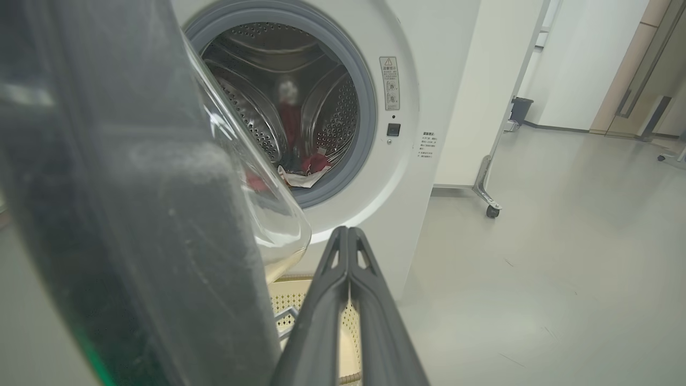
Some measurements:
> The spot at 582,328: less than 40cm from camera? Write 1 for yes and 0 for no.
0
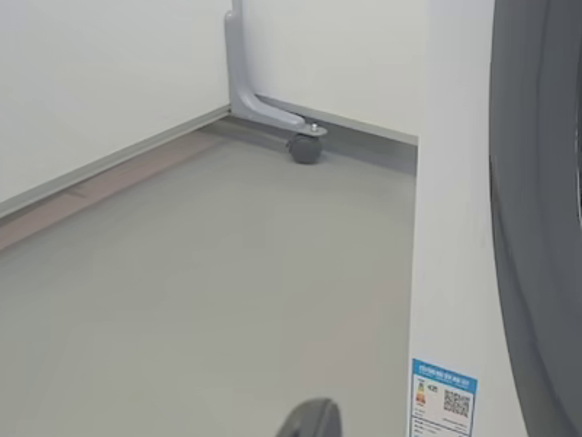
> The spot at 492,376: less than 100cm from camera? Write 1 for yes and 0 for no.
1
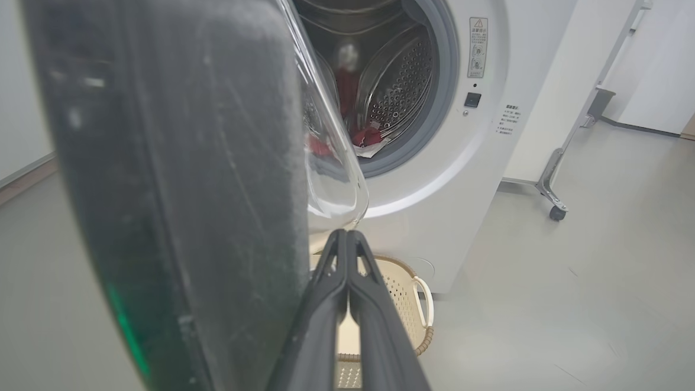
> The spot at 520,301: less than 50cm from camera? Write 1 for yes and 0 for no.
0
